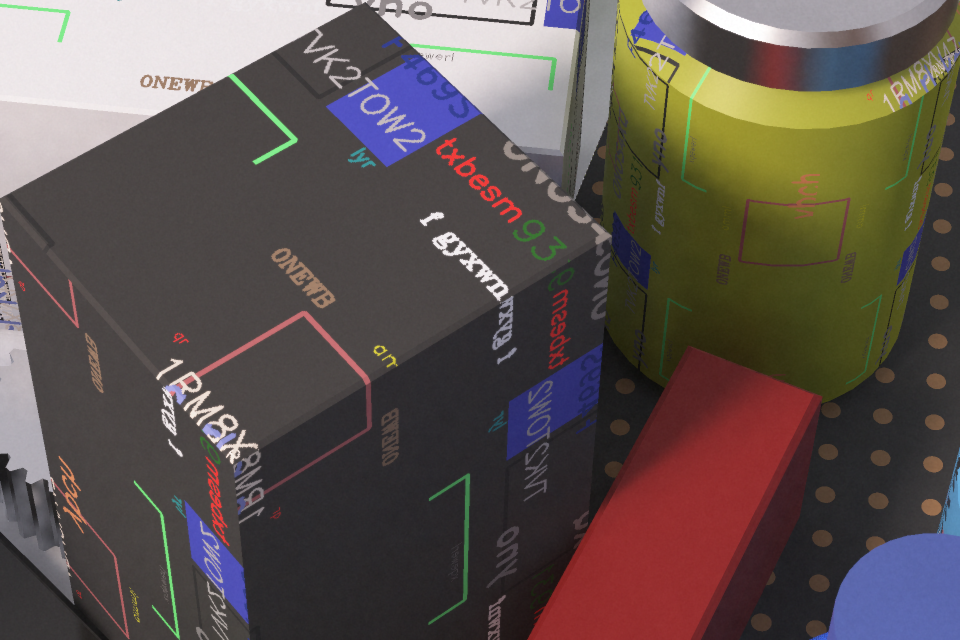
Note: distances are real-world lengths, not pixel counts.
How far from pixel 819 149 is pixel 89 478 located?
5.63 inches

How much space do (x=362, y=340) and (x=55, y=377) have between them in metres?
0.068

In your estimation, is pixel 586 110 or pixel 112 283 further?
pixel 586 110

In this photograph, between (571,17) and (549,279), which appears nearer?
(549,279)

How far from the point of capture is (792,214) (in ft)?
1.657

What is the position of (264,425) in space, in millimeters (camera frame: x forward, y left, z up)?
(406, 32, -16)

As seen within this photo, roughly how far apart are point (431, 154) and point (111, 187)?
5.2cm

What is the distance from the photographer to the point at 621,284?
1.800 ft

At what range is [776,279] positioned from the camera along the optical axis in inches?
20.47

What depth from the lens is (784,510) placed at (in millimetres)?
520

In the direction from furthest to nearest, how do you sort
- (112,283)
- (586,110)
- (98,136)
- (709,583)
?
(586,110)
(98,136)
(709,583)
(112,283)

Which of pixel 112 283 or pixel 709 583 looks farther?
pixel 709 583

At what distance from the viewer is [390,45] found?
0.455 meters

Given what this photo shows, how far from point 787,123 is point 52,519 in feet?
0.535

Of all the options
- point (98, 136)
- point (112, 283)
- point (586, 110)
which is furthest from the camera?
point (586, 110)

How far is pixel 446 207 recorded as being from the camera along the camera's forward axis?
0.433 m

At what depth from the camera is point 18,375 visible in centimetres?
53.5

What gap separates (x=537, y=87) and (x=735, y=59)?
1.96 inches

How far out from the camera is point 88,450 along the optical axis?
0.464 metres

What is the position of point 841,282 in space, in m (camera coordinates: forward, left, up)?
(0.525, -0.070, 0.007)

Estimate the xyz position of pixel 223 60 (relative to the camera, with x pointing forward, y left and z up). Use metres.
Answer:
(0.520, 0.049, 0.050)

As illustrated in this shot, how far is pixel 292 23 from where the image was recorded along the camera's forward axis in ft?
1.726

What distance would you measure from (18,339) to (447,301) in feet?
0.573
